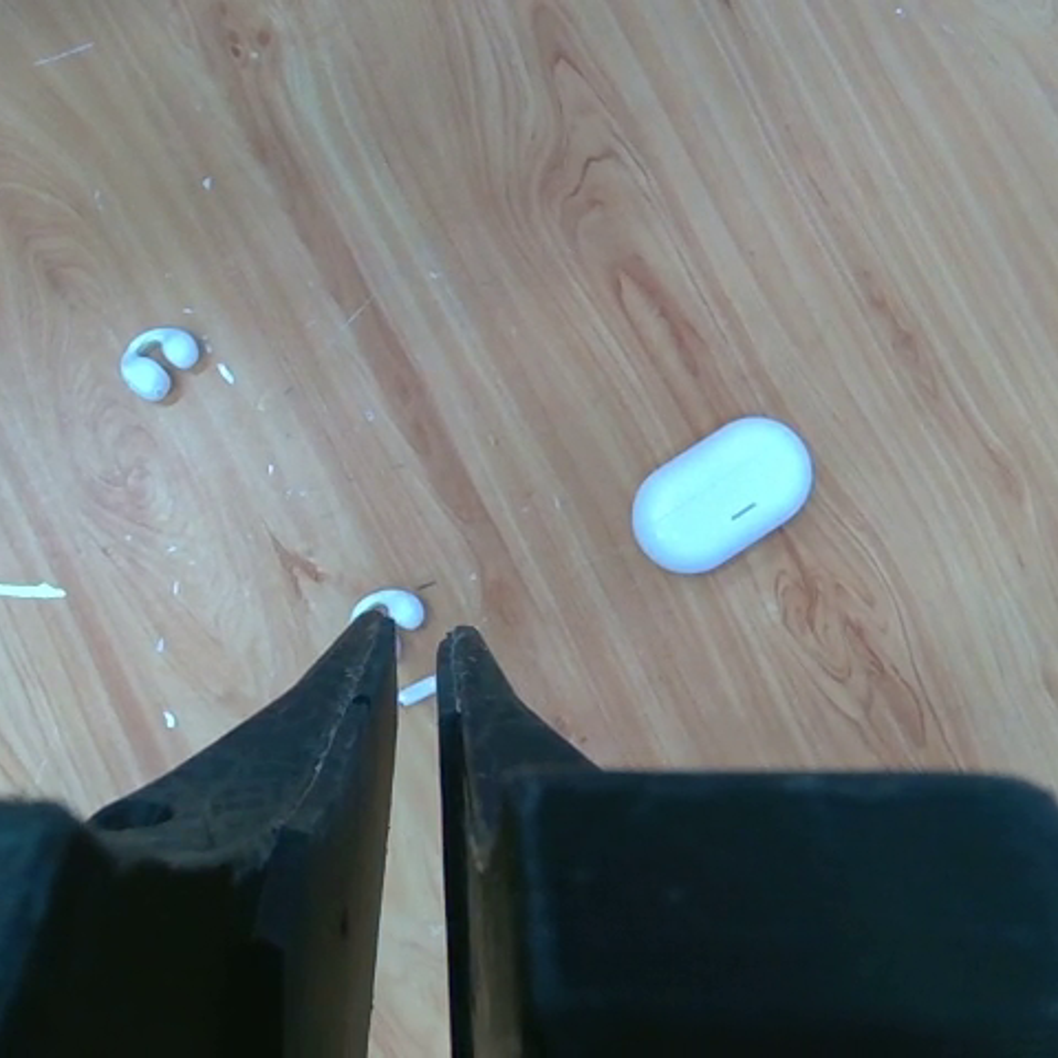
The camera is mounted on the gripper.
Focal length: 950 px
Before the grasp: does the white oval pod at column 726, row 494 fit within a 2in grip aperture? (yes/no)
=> Yes.
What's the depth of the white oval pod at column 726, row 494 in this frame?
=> Its depth is about 324mm.
